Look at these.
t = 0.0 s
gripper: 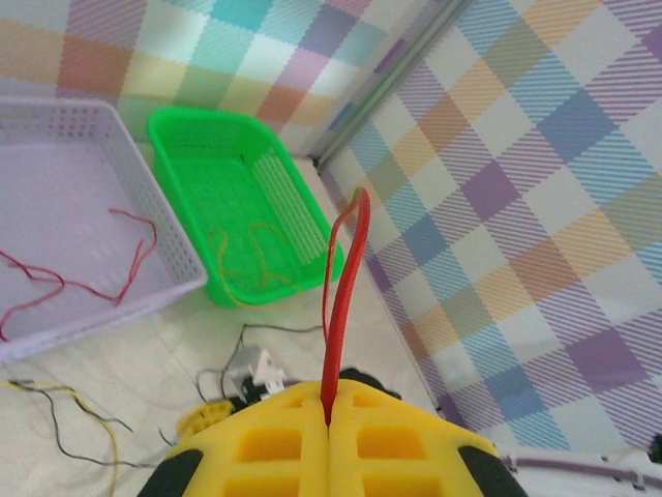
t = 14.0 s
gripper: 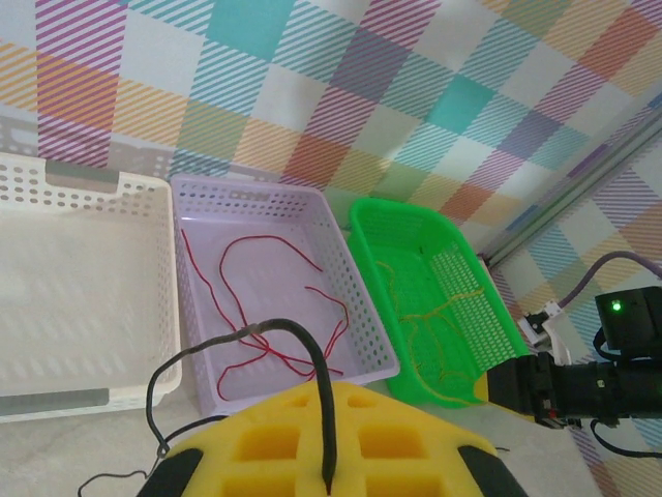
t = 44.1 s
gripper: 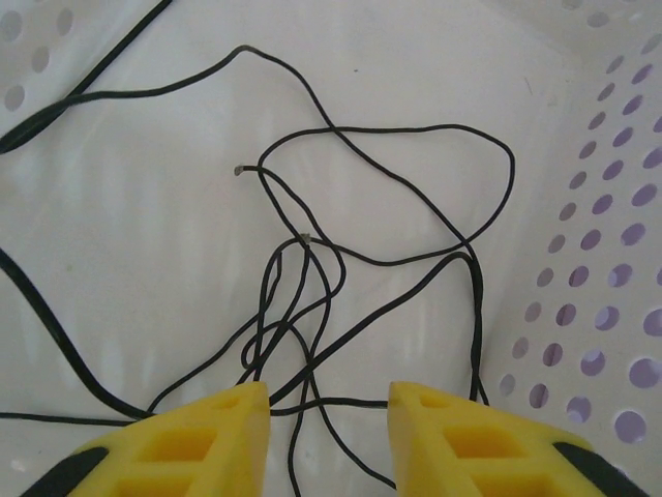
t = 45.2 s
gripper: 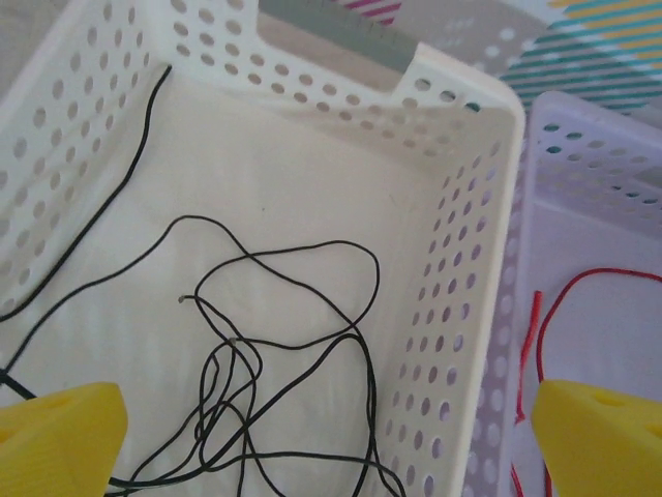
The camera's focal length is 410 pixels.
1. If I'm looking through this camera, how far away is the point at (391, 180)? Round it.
about 27 centimeters
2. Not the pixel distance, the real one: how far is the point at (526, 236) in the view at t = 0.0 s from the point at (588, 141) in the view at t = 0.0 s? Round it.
about 18 centimeters
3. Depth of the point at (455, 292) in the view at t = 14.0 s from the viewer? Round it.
about 77 centimeters
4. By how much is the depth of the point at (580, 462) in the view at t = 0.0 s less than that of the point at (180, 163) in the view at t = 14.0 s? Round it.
27 centimeters
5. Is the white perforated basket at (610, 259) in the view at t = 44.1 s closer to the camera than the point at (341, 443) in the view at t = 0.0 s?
no
